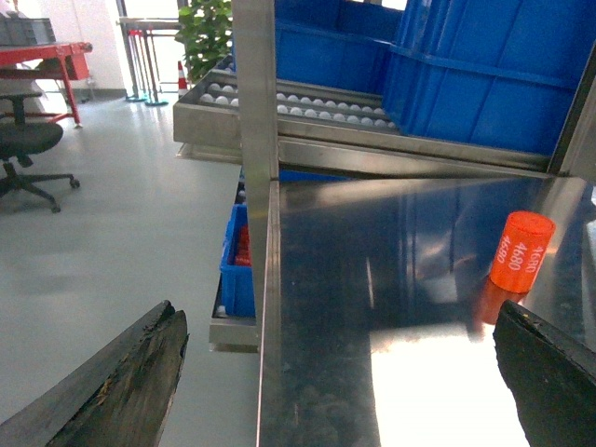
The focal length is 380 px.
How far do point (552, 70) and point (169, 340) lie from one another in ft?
2.976

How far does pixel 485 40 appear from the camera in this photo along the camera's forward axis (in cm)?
71.4

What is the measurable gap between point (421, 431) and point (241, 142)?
53.7cm

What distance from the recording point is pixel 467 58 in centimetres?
72.8

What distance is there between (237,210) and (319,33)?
23.13 inches

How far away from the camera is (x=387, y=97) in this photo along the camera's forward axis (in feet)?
3.340

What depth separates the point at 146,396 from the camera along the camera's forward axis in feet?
0.266

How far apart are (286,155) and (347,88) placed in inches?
24.59

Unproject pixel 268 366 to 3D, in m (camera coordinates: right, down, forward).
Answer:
(-0.032, 0.122, 0.340)

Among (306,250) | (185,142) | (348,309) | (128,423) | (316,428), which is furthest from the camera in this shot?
(185,142)

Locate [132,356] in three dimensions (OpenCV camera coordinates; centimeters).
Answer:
(-3.4, 2.5, 7.5)

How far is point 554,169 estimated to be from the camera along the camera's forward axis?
766mm

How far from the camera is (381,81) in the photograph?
1.204 m

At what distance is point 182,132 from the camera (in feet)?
2.308

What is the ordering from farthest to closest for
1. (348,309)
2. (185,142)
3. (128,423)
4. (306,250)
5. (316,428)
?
(185,142) > (306,250) > (348,309) > (316,428) > (128,423)

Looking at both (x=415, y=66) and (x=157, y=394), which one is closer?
(x=157, y=394)

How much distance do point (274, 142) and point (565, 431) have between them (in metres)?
0.645

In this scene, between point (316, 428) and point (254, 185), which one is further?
point (254, 185)

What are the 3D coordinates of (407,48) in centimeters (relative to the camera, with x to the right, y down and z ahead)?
(23.8, -42.5, 85.9)

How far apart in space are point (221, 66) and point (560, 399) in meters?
1.250

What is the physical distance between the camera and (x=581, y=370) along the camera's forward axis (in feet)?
0.233

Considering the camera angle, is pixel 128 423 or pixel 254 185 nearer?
pixel 128 423

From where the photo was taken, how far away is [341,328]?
384mm
